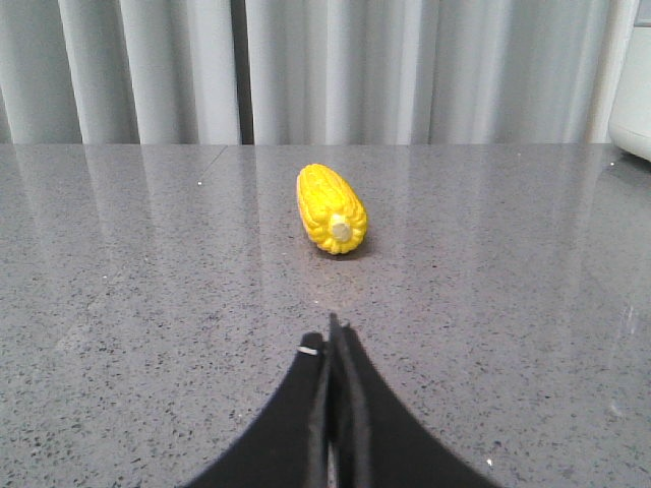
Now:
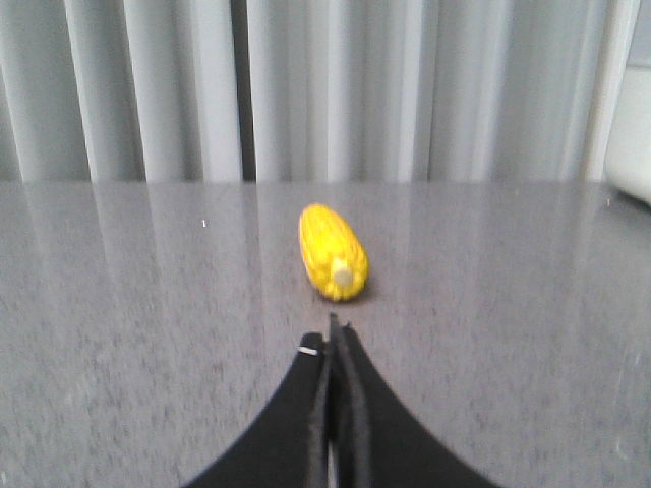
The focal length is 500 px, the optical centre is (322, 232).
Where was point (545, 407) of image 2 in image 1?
[546, 354]
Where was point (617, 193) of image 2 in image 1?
[621, 156]
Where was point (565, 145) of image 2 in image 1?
[568, 107]
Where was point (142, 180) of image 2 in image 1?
[137, 143]
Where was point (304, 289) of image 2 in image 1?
[302, 244]
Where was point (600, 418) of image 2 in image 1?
[603, 364]
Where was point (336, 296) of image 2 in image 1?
[334, 249]
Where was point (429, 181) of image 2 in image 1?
[430, 144]
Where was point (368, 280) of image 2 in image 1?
[367, 234]
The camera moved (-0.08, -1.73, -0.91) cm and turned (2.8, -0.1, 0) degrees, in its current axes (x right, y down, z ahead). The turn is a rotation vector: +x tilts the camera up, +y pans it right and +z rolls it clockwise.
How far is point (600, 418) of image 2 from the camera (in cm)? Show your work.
In image 1: (603, 364)
Lens distortion: small
Corrected for the turn = (603, 364) rotated by (-2.8, 0.1, 0) degrees = (608, 391)
Disparity in y = 391 - 418 = -27 px
Pixels from centre = 391 - 232 = 159 px
Depth = (focal length * move down - pixels from centre * move ahead) / disparity = (500 * (-1.73) - 159 * (-0.91)) / (-27) = (-865 - (-144.69)) / (-27) = -720.31 / (-27) = 26.7 cm
